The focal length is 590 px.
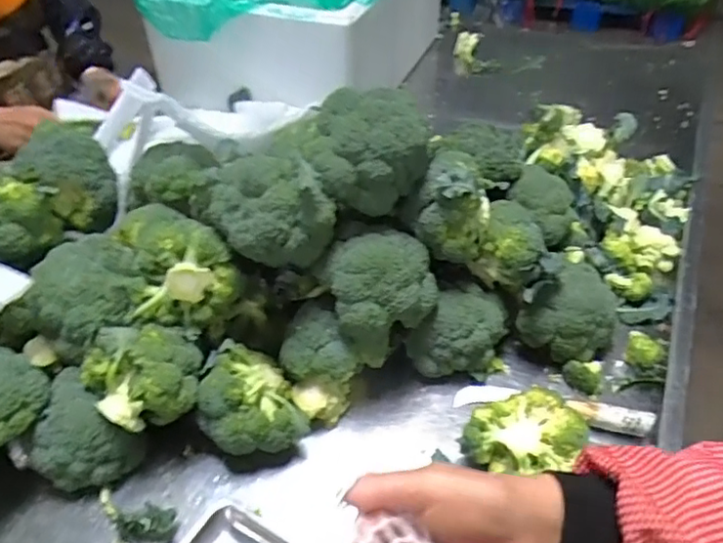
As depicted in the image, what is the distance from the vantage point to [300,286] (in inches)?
26.44

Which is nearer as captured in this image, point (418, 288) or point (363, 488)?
point (363, 488)

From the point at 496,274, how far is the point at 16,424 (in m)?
0.521

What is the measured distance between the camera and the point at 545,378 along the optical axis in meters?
0.701

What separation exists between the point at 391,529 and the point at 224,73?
3.126ft

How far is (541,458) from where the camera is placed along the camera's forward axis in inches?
22.53

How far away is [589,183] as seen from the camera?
836 mm

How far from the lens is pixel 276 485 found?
2.059 ft

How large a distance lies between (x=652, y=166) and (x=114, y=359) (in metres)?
0.793

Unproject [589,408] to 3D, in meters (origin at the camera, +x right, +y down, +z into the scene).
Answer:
(0.246, 0.148, 0.640)

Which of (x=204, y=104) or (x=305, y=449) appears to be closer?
(x=305, y=449)

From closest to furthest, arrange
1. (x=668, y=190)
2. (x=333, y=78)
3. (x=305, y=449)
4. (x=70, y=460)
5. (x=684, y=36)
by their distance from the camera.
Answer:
1. (x=70, y=460)
2. (x=305, y=449)
3. (x=668, y=190)
4. (x=333, y=78)
5. (x=684, y=36)

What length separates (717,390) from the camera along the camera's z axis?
1.597m

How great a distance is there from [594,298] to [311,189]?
35.3cm

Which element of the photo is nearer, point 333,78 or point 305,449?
point 305,449

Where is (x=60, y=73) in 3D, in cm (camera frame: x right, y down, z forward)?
(-53.9, -35.4, 106.2)

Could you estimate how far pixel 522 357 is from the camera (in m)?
0.721

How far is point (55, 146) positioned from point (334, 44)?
493 mm

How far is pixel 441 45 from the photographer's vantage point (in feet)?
4.459

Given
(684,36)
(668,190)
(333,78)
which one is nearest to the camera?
(668,190)

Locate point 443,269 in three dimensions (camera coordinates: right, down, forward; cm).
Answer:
(9.5, -0.3, 69.5)

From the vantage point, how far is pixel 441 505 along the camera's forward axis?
334mm

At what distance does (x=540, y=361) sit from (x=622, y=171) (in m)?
0.340
